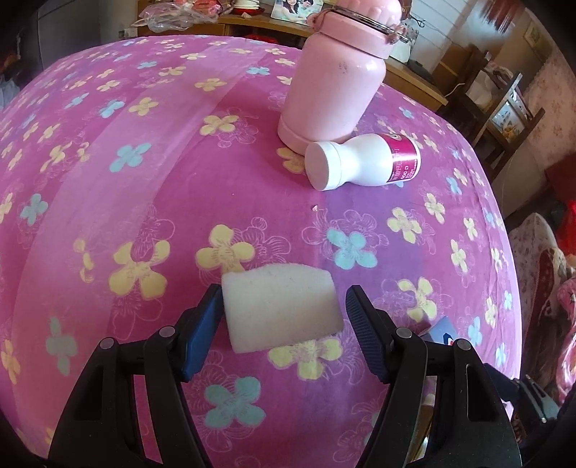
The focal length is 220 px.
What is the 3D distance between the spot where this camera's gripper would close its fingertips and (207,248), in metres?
0.057

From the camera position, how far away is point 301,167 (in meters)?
0.187

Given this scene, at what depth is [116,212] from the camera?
5.09 inches

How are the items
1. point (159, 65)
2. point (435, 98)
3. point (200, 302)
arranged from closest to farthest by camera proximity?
point (200, 302), point (159, 65), point (435, 98)

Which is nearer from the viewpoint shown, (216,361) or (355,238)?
(216,361)

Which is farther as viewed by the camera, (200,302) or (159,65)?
(159,65)

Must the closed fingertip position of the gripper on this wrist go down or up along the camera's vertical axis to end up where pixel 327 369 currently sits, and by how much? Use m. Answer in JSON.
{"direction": "down", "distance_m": 0.049}

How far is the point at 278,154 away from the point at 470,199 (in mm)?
318

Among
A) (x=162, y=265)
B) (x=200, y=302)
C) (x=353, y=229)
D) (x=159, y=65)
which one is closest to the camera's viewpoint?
(x=200, y=302)

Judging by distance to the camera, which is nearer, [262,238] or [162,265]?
[162,265]

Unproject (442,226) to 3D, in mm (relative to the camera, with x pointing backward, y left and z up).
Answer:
(-208, -179, 10)

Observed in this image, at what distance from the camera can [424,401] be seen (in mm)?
116

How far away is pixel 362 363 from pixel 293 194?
0.442 ft

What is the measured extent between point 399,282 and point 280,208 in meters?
0.112

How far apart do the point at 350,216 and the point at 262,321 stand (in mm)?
115

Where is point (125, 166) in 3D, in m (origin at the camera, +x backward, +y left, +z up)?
(-0.147, 0.137, 0.059)

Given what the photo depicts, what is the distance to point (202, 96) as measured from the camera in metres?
0.210

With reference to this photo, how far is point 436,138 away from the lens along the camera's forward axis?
327 mm

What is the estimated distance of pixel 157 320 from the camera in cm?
10.9

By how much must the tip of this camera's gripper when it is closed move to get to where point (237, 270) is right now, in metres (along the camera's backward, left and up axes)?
(-0.004, 0.030, 0.013)

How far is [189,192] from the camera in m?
0.151

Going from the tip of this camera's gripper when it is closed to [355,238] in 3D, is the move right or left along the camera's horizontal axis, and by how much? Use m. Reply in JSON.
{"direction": "right", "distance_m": 0.055}

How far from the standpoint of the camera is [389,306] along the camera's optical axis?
5.86 inches

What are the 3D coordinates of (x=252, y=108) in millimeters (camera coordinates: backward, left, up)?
(-214, 36, 139)

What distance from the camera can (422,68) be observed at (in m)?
0.889

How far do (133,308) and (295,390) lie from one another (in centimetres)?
11.0

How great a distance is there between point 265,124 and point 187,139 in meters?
0.079
